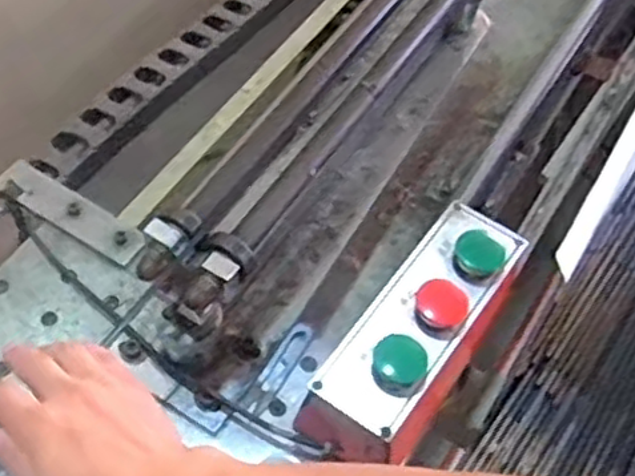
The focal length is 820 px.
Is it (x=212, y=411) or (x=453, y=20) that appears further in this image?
(x=453, y=20)

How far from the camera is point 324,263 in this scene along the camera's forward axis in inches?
30.48

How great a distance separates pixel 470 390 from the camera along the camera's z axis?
2.889ft

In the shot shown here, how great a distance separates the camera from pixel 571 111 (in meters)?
1.164

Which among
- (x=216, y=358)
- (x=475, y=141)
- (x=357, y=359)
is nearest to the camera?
(x=357, y=359)

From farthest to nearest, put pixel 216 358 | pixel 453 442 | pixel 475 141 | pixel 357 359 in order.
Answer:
1. pixel 475 141
2. pixel 453 442
3. pixel 216 358
4. pixel 357 359

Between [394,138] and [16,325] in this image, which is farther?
[394,138]

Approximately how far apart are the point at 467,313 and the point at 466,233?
0.234ft

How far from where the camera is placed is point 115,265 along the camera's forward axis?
2.511 feet

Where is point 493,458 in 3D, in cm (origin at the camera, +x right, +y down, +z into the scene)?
(14.3, 18.2, 68.9)

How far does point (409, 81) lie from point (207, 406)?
0.413 m

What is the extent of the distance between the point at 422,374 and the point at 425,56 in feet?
1.387

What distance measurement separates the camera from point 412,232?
36.18 inches

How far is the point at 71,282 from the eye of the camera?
2.466 feet

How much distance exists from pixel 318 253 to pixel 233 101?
0.302 metres

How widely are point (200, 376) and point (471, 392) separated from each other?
0.333m

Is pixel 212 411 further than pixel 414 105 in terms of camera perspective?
No

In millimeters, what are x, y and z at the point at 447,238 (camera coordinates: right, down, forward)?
(105, 1, 688)

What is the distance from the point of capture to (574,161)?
98.8cm

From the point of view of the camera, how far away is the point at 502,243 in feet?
2.269

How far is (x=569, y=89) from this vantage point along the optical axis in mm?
1154

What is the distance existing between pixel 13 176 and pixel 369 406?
0.440m

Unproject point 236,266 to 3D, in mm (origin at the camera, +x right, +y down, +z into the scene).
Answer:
(-59, 21, 582)
